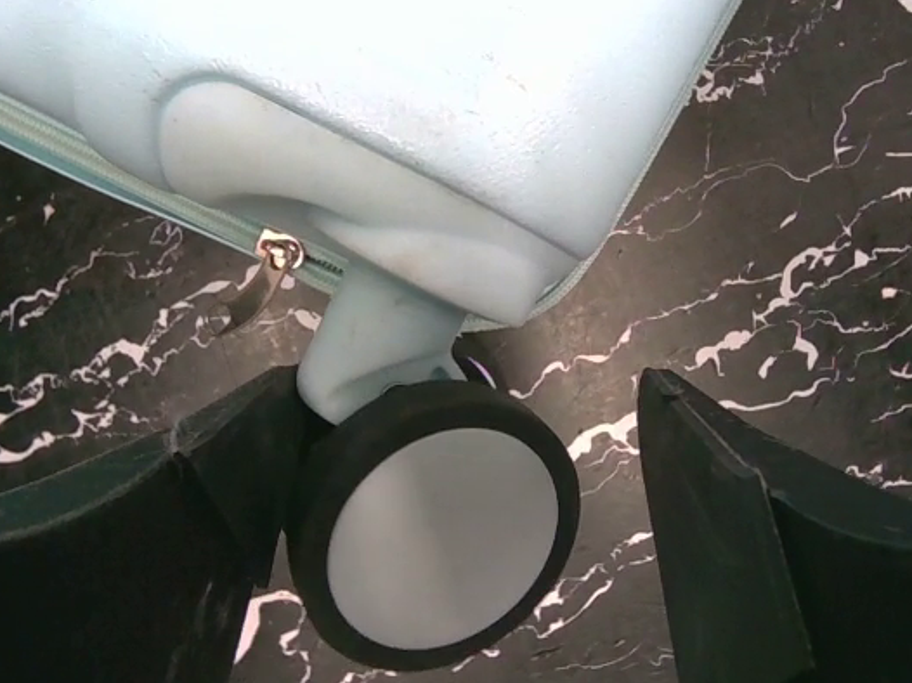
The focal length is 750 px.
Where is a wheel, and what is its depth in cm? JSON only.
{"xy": [436, 508], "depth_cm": 13.6}
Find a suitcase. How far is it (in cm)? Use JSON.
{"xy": [359, 66], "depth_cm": 11.4}
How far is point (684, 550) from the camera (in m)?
0.113
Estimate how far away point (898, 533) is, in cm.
6.5
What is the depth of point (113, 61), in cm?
11.7
